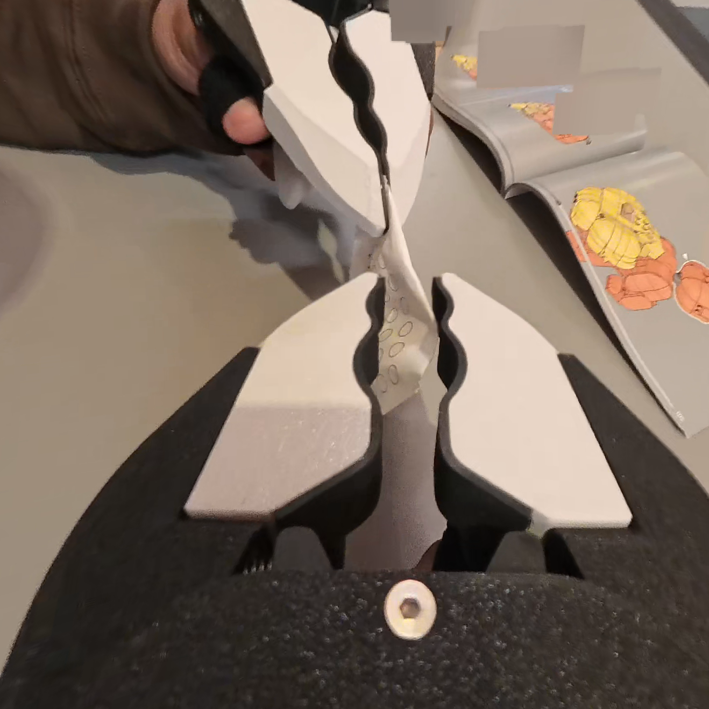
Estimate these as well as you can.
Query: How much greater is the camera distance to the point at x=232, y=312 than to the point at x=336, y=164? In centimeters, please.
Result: ~10.6cm
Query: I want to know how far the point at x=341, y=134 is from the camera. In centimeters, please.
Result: ~13.3cm
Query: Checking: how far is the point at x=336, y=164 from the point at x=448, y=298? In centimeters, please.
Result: ~5.9cm
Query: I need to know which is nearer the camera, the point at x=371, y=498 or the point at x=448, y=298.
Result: The point at x=371, y=498
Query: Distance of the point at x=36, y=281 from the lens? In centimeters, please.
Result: ~24.8cm
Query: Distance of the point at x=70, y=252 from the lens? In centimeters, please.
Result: ~25.6cm
